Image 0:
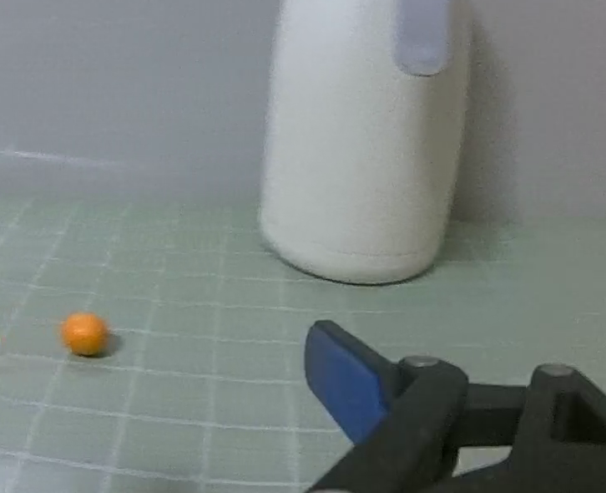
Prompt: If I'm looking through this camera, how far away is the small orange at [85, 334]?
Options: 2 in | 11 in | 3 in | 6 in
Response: 11 in

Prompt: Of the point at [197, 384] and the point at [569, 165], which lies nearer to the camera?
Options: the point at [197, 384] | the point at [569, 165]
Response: the point at [197, 384]

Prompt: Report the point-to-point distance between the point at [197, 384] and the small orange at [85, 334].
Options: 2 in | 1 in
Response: 2 in

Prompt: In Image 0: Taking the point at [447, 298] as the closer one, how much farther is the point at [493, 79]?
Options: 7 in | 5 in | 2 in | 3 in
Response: 3 in

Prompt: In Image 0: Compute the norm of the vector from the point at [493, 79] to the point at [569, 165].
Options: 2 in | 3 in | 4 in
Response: 4 in

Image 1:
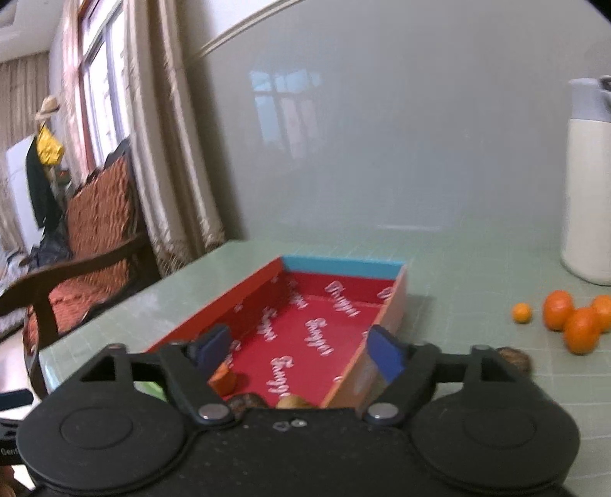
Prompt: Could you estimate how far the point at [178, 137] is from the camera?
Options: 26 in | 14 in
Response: 26 in

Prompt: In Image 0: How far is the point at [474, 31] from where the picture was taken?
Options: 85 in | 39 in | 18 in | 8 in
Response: 18 in

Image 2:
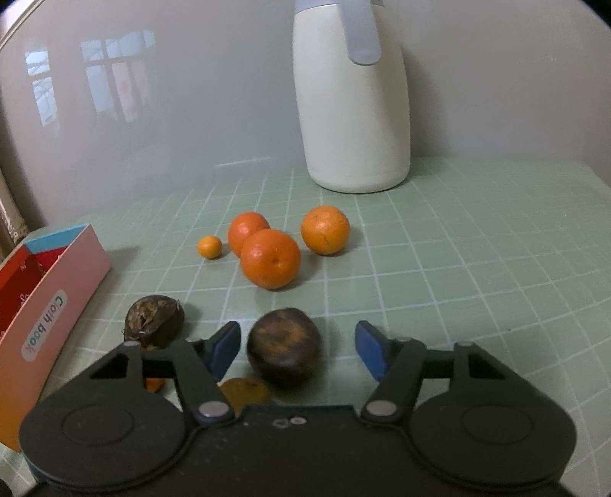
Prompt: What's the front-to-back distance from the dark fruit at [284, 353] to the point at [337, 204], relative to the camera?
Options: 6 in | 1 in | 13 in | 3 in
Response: 6 in

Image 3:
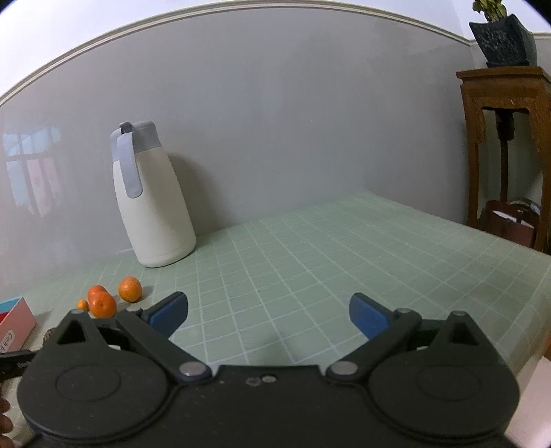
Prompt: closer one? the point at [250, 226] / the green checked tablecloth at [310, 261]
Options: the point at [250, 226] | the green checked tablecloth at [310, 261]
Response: the green checked tablecloth at [310, 261]

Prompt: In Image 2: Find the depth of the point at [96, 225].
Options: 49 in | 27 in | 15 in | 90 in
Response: 15 in

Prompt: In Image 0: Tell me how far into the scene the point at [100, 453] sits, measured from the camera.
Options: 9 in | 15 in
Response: 9 in

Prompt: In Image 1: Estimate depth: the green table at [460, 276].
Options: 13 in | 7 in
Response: 13 in

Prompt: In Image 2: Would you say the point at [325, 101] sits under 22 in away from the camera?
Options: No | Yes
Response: Yes

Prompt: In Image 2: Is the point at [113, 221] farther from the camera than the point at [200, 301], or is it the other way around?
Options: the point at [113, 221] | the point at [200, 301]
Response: the point at [113, 221]

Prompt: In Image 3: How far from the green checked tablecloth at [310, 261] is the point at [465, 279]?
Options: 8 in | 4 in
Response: 8 in

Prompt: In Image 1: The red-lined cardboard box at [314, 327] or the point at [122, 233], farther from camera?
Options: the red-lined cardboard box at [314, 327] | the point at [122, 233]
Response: the point at [122, 233]

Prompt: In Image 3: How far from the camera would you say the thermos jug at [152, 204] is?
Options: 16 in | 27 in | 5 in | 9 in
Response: 16 in

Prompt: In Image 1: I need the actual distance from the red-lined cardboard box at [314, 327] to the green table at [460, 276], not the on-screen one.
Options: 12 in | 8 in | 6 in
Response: 8 in

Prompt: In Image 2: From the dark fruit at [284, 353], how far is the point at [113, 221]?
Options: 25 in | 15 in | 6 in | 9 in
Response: 15 in

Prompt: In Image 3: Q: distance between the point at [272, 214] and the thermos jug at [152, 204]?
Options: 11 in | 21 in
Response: 11 in

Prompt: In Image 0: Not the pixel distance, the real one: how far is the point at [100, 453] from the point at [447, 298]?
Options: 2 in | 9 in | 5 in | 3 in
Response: 9 in

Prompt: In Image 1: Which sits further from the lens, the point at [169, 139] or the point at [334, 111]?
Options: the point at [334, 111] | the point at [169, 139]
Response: the point at [169, 139]

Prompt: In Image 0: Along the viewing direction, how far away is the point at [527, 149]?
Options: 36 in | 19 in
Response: 19 in

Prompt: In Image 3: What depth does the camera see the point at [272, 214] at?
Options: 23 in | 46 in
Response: 23 in

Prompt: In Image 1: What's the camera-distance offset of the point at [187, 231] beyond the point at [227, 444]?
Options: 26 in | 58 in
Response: 26 in

